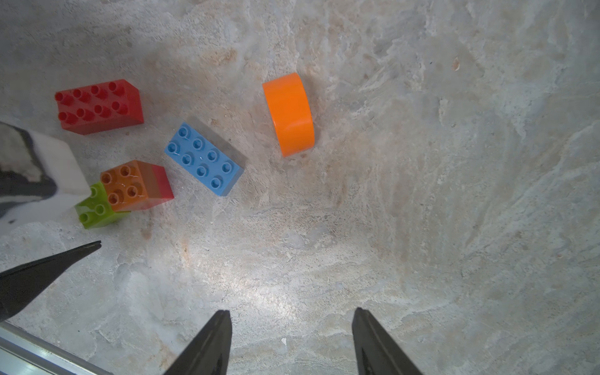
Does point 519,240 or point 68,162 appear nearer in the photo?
point 68,162

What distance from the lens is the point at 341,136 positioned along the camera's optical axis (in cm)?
20.8

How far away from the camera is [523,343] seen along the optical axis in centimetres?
20.8

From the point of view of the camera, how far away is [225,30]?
0.685ft

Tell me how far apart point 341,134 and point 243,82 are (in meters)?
0.108

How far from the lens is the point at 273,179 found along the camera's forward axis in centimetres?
21.0

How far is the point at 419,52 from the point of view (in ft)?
0.674

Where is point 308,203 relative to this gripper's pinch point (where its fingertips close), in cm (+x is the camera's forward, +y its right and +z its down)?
(11.4, 1.7, -4.6)

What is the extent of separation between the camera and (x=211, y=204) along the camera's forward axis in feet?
0.693

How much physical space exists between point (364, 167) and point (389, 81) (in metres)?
0.083

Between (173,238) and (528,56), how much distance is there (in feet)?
1.263

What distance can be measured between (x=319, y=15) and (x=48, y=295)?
37.7cm

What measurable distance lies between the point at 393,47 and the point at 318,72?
0.076 meters

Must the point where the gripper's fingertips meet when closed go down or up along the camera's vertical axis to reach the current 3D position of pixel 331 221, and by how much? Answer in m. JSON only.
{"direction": "up", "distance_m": 0.029}

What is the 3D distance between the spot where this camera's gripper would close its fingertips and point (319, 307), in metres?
0.128

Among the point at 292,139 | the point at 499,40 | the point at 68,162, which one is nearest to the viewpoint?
the point at 68,162

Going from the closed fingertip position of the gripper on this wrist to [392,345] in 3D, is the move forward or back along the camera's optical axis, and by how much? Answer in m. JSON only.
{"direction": "back", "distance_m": 0.025}

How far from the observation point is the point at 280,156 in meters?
0.210

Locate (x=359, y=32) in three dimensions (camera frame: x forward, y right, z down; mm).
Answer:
(206, 67, -151)

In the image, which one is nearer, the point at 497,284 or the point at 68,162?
the point at 68,162

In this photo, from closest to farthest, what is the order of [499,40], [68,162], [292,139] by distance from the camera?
[68,162]
[292,139]
[499,40]

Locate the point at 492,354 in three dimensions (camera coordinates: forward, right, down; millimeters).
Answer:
(209, 201, 144)

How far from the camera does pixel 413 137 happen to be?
20.7 centimetres

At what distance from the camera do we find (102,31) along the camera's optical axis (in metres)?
0.212

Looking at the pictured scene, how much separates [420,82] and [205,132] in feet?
0.714

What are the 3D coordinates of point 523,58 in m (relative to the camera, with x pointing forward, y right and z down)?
(0.204, 0.225, -0.126)
